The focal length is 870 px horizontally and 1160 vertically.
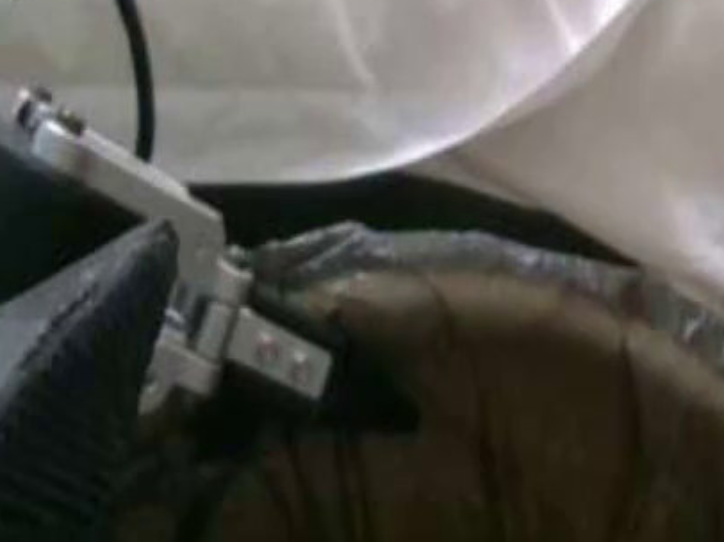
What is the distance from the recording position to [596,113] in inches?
20.96

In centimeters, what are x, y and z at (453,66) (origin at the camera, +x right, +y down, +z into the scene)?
(4.6, -7.6, 42.7)

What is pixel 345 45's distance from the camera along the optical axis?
1.396 feet

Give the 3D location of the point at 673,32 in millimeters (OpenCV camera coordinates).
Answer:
(205, -118, 545)

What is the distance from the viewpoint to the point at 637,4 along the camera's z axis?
0.43 m

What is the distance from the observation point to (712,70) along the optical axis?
0.56 m

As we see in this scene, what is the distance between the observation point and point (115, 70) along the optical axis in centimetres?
42.0

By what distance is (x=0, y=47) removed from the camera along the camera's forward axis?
408 millimetres

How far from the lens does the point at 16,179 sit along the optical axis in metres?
0.25

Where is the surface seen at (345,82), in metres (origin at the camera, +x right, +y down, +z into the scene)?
(-0.007, -0.070, 0.430)

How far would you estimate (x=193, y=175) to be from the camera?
0.45 m

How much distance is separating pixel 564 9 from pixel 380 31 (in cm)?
9.2

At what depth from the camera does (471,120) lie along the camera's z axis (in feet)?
1.42
